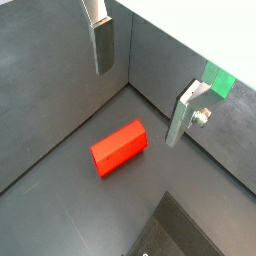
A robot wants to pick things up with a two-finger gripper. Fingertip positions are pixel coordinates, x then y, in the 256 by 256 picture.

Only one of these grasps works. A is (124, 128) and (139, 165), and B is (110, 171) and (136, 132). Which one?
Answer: A

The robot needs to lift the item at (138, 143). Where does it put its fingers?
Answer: [[114, 130], [134, 174]]

